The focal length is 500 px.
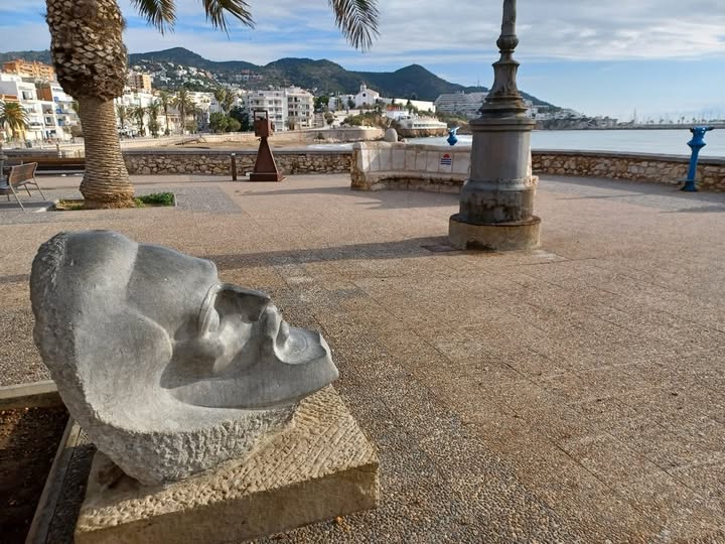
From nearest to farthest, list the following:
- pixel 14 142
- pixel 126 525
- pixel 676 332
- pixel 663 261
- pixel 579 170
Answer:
pixel 126 525 < pixel 676 332 < pixel 663 261 < pixel 579 170 < pixel 14 142

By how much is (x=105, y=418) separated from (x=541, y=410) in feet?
6.72

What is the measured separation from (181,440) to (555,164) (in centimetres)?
1554

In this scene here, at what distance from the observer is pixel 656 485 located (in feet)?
6.65

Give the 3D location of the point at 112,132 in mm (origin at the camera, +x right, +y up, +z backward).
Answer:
(-4580, 2552, -9102)

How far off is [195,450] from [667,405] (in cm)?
236

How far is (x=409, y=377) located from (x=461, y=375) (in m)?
0.32

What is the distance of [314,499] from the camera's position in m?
1.74

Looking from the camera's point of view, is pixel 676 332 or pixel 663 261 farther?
pixel 663 261

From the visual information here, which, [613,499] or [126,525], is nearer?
[126,525]

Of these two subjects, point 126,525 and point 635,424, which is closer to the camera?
point 126,525

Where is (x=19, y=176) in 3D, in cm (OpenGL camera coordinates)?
(-613, 170, -890)

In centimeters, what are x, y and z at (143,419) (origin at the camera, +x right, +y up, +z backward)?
(-65, -44, -148)

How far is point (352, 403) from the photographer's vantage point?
2658 mm

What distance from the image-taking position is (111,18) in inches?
335

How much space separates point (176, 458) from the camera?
157 centimetres

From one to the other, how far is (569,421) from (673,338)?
4.95 feet

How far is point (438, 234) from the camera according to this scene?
22.8 ft

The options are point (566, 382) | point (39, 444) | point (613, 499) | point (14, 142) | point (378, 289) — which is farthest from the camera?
point (14, 142)

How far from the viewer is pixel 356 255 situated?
5773 millimetres

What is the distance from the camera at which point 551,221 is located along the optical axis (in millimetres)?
7926

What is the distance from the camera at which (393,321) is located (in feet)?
12.5

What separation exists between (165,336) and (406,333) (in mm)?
2290
